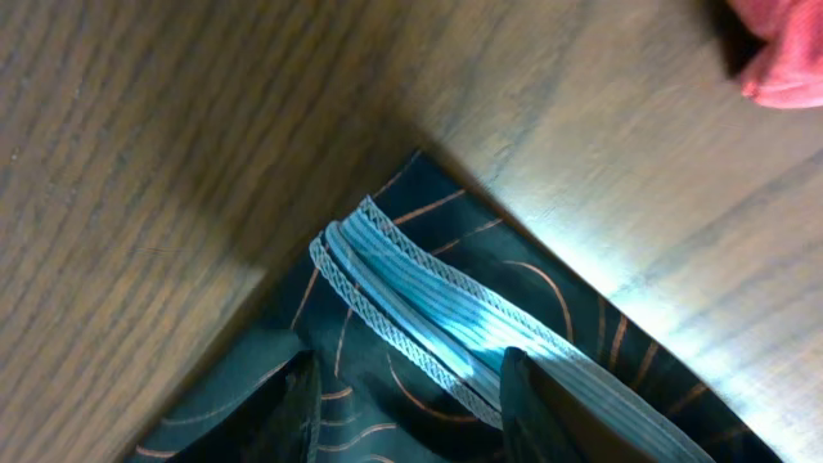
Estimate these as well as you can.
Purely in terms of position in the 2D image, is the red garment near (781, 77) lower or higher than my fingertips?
higher
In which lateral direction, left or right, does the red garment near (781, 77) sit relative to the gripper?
right
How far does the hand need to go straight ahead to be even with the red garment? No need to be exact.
13 mm
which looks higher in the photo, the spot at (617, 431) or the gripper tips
the gripper tips
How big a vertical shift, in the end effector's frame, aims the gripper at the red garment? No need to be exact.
65 mm up
